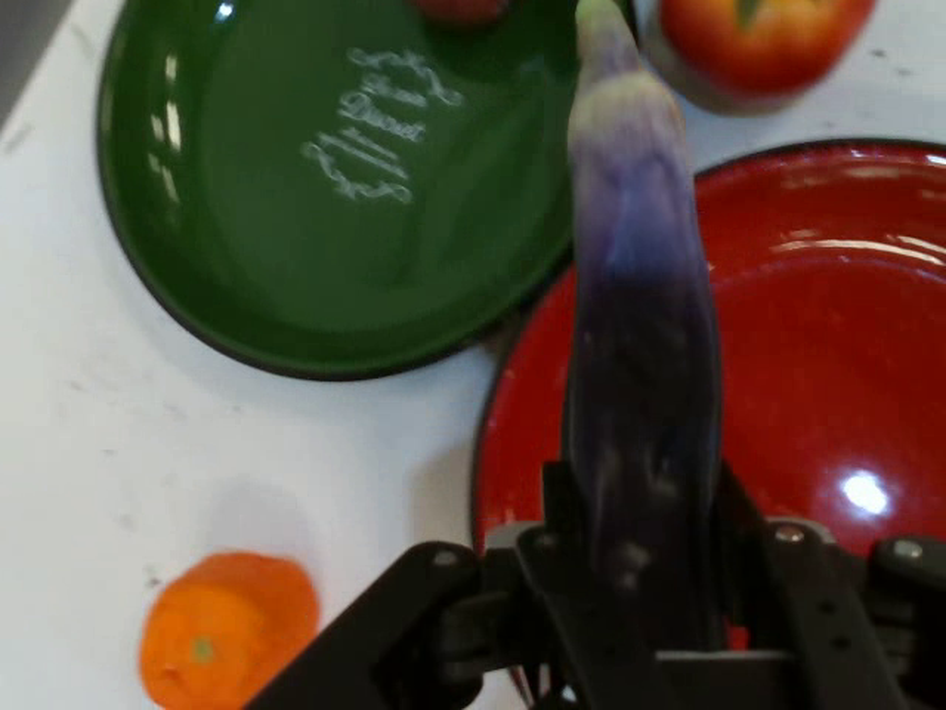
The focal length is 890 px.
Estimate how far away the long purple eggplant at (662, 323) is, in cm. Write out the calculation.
True span ≈ 2.5 cm
Edges: (575, 324), (716, 323)
Span in the image = √((716 − 575)² + (324 − 323)²) = 141 px
Depth = focal length × true span ÷ span in the image = 890 × 2.5 ÷ 141 = 15.8 cm
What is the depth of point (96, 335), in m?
0.408
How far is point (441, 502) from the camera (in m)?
0.359
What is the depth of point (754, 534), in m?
0.138
